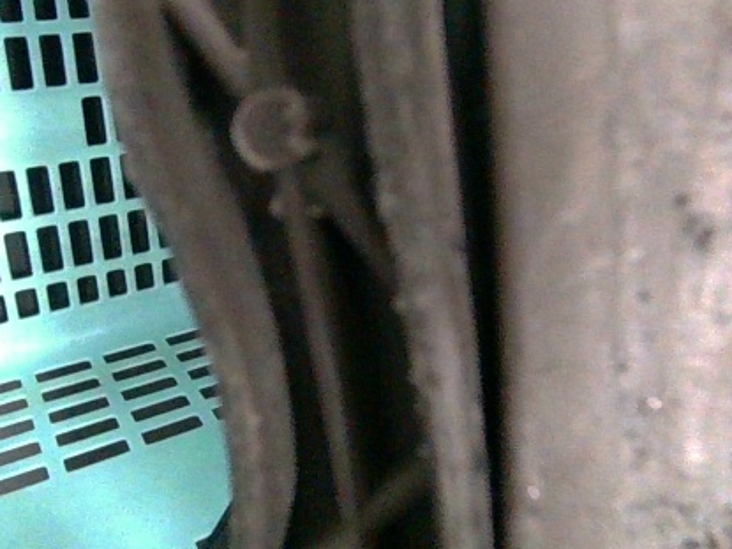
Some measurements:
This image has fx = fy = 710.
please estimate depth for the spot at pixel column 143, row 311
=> 32.7 centimeters
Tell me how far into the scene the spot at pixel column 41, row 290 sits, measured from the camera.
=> 29.9 centimeters
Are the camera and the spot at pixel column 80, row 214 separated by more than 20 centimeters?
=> yep
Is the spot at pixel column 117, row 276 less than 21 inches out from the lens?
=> yep
